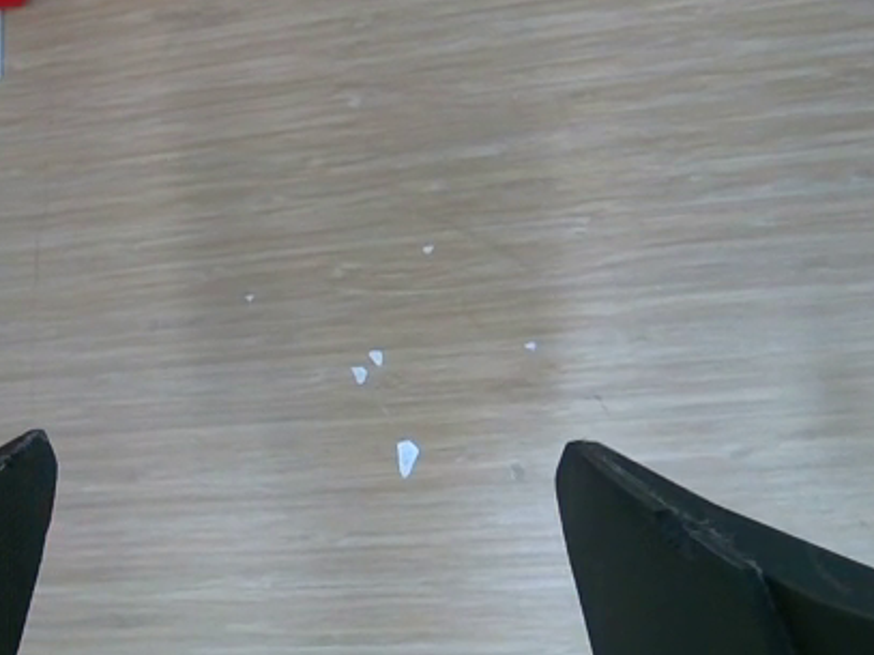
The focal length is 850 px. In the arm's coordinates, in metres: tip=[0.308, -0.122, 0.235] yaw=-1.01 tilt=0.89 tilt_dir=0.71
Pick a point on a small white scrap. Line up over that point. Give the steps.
Small white scrap: at (409, 452)
Going straight down, the gripper lands at: (409, 397)
Error right in the image: about 0.000 m
Error up in the image: about -0.024 m
Image right, in the arm's axes = (cos(yaw), sin(yaw)) = (cos(-1.01), sin(-1.01)) = (0.532, -0.847)
Image up, in the arm's axes = (-sin(yaw), cos(yaw)) = (0.847, 0.532)
Move = error right * image right + error up * image up = 0.000 * (0.532, -0.847) + (-0.024) * (0.847, 0.532) = (-0.020, -0.013) m
New position = tip + move = (0.308, -0.122) + (-0.020, -0.013) = (0.288, -0.135) m
Length of the move = sqrt((-0.020)^2 + (-0.013)^2) = 0.024 m
Lined up before moving (within 0.02 m)? 0.024 >= 0.02, so no
